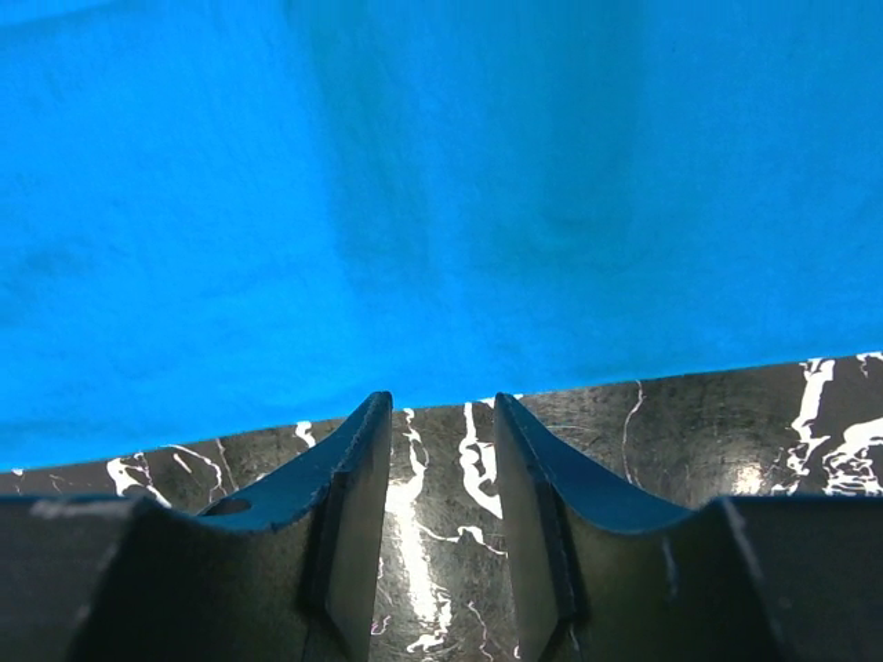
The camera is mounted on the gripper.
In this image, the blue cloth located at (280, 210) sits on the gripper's left.
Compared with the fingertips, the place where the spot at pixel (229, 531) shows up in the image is lower.
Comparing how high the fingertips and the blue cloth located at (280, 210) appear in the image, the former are lower.
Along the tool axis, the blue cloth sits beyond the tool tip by 2.5 in.
